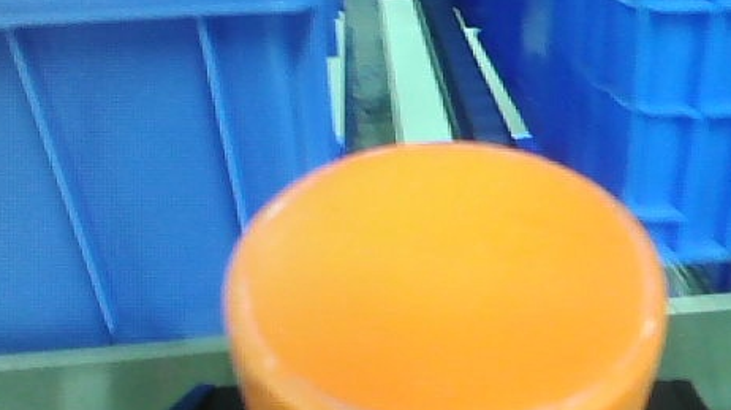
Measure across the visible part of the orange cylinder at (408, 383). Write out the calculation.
Actual size ≈ 4.0 cm
Edges: (239, 383), (652, 383)
Size in pixels = 652 − 239 = 413 px
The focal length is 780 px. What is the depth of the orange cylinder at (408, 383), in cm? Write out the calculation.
Distance = focal length × actual size / size in pixels = 780 × 4.0 / 413 = 7.6 cm
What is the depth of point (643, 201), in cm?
37.7
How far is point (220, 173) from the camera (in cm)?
30.2
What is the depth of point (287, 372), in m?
0.072
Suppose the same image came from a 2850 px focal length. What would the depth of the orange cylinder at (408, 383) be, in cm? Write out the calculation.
Distance = focal length × actual size / size in pixels = 2850 × 4.0 / 413 = 27.6 cm
